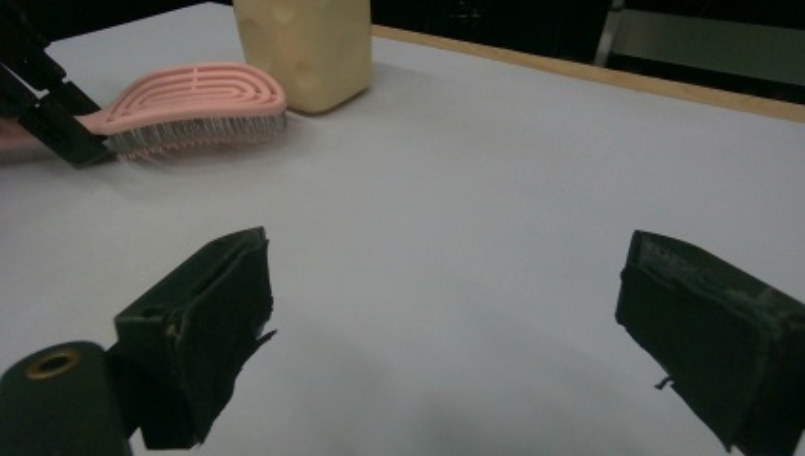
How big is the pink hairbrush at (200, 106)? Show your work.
Physical size ~ 12.9 cm
Edge pixels: (81, 122), (284, 95)
Apparent size = sqrt((284 - 81)**2 + (122 - 95)**2) = 205 px
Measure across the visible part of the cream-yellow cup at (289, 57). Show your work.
Physical size ~ 9.8 cm
Edge pixels: (245, 57), (371, 57)
Apparent size = 371 - 245 = 126 px
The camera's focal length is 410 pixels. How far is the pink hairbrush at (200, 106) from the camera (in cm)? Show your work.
Distance = focal length * physical size / apparent size = 410 * 12.9 / 205 = 25.8 cm
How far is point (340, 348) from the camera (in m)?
0.173
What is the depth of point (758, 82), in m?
1.332
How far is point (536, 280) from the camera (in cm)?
19.9
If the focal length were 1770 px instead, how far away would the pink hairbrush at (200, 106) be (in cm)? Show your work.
Distance = focal length * physical size / apparent size = 1770 * 12.9 / 205 = 111.4 cm
